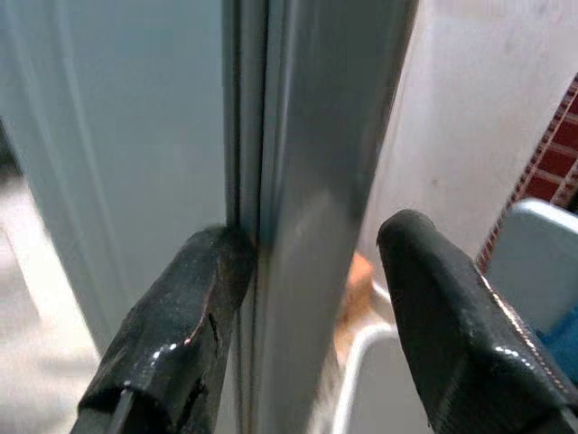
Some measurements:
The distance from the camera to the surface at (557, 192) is 611 mm.
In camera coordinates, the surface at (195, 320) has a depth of 61 mm.
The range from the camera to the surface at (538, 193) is 638 mm.
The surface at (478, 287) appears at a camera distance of 64 mm.
